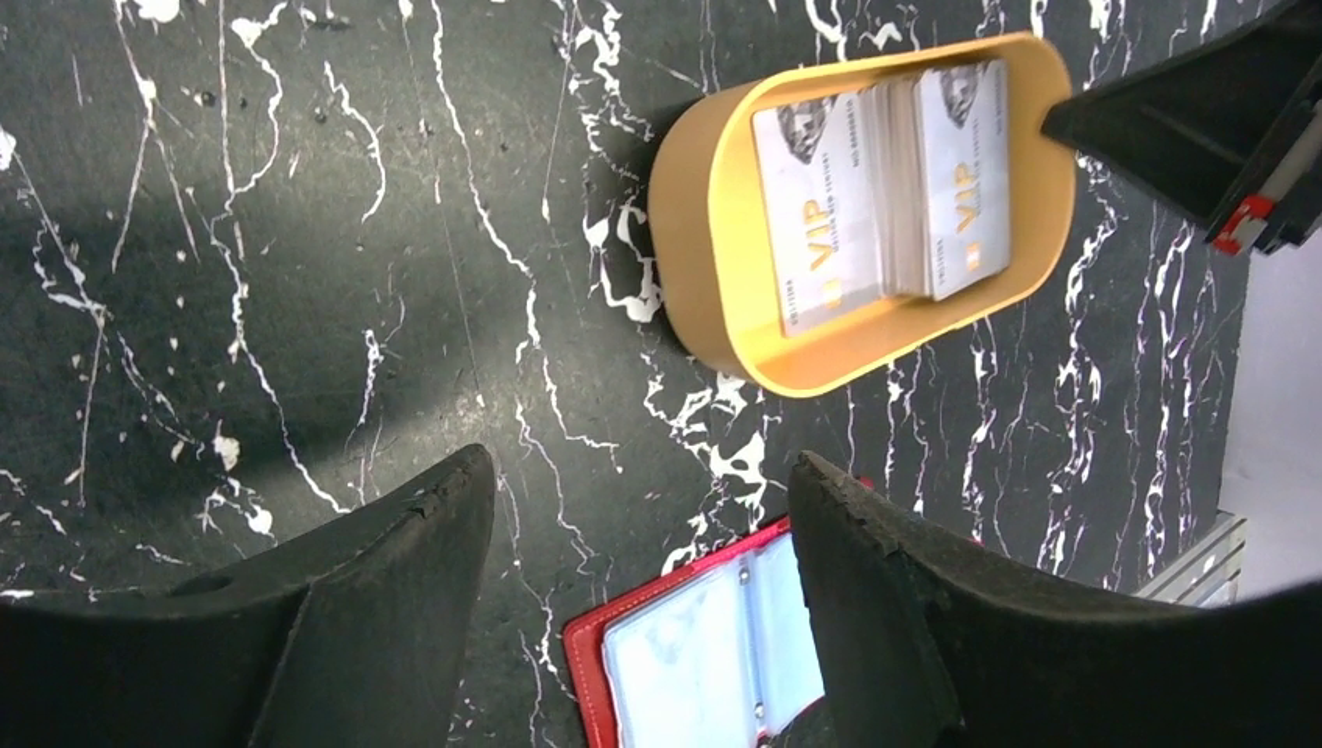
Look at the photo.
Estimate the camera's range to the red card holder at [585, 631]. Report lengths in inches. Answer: 9.7 inches
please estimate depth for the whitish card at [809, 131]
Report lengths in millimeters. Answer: 250 millimeters
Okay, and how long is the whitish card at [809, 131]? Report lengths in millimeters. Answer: 83 millimeters
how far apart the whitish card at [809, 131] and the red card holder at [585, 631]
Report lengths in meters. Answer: 0.203 meters
